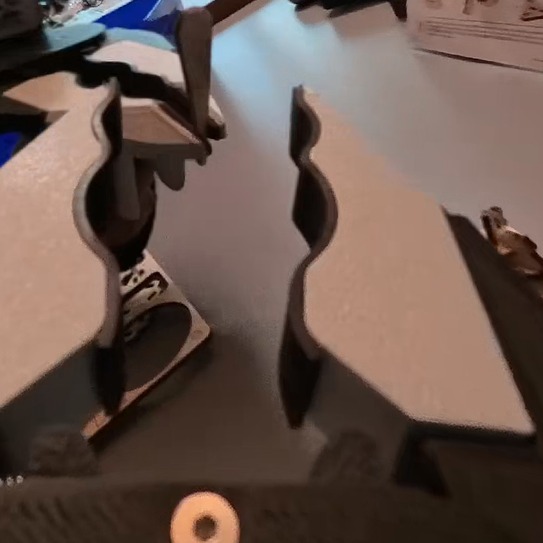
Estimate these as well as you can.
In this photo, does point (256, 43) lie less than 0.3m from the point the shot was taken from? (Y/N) N
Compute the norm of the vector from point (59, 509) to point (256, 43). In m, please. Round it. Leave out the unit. 0.63
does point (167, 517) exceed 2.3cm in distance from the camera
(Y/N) Y
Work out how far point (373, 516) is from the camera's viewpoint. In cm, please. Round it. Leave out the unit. 6
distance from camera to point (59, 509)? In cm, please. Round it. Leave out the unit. 6
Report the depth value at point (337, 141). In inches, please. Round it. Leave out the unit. 4
